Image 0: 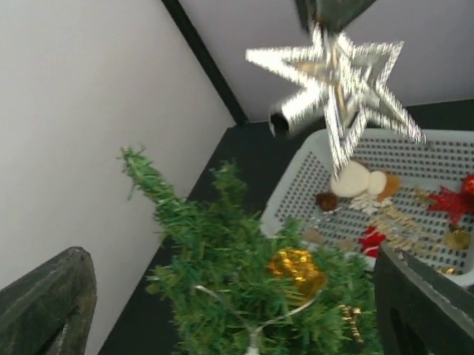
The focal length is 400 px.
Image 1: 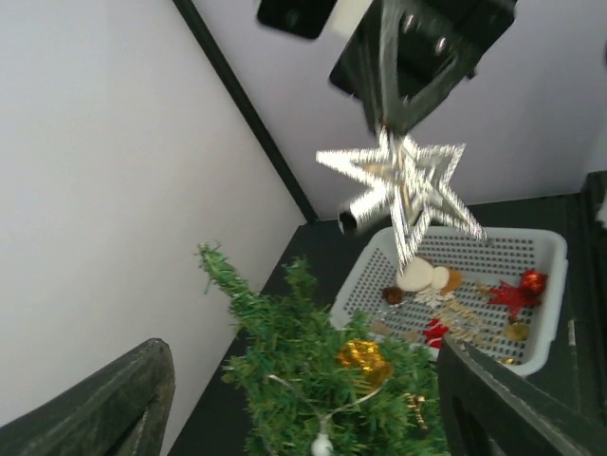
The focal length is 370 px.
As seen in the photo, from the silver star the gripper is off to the left.
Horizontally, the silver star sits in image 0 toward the right.
